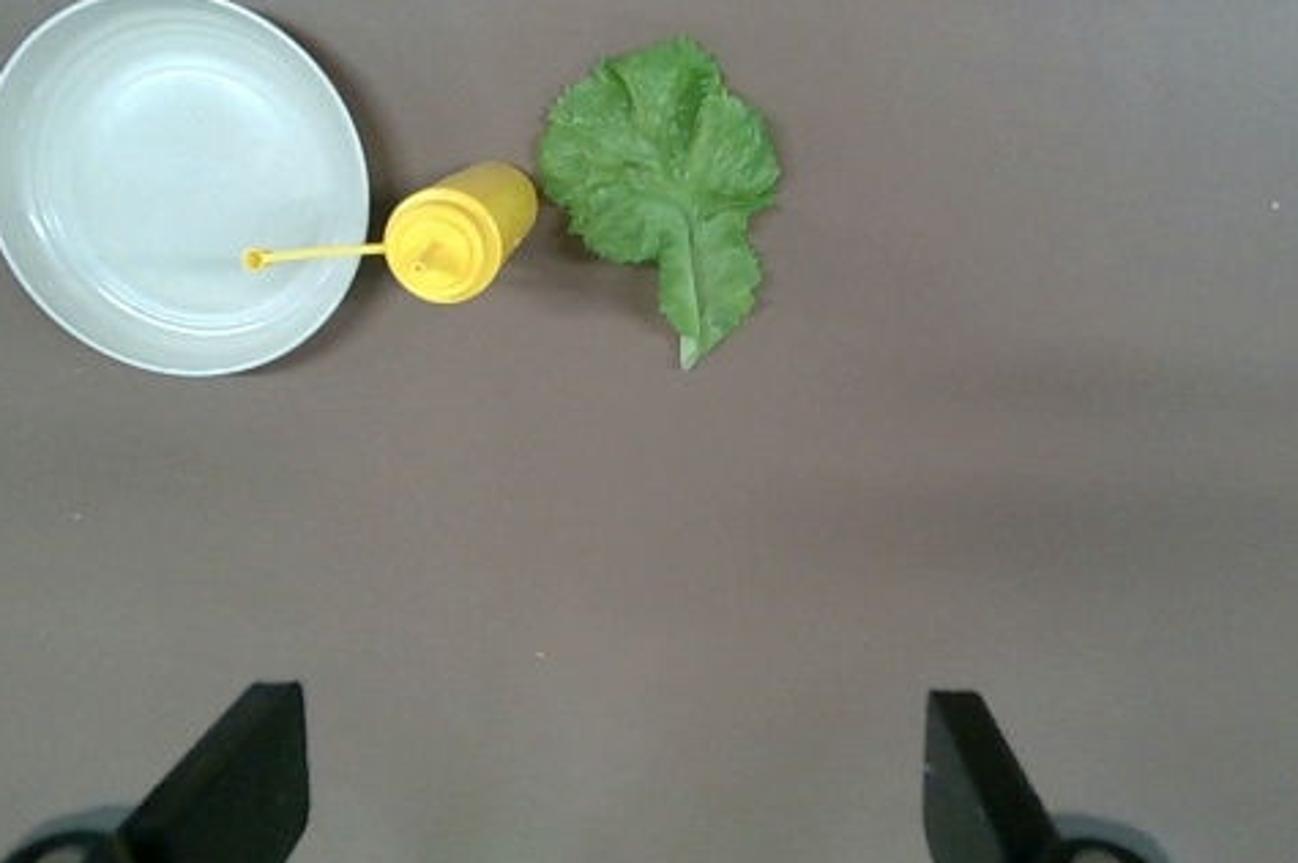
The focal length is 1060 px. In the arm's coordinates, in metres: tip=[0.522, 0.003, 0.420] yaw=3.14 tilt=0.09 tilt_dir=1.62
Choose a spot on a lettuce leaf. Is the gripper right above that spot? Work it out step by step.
Lettuce leaf: pixel (665, 181)
Going straight down, the gripper lands at: (663, 285)
Offset right in the picture ~ 0.002 m
Offset up in the picture ~ 0.054 m
Picture right, in the arm's axes = (cos(yaw), sin(yaw)) = (cos(3.14), sin(3.14)) = (-1.000, 0.002)
Picture up, in the arm's axes = (-sin(yaw), cos(yaw)) = (-0.002, -1.000)
Move = offset right * picture right + offset up * picture up = 0.002 * (-1.000, 0.002) + 0.054 * (-0.002, -1.000) = (-0.002, -0.054) m
Target = tip + move = (0.522, 0.003) + (-0.002, -0.054) = (0.520, -0.051) m
Distance to move = sqrt((-0.002)**2 + (-0.054)**2) = 0.054 m
Lined up (within 0.02 m)? 0.054 >= 0.02, so no
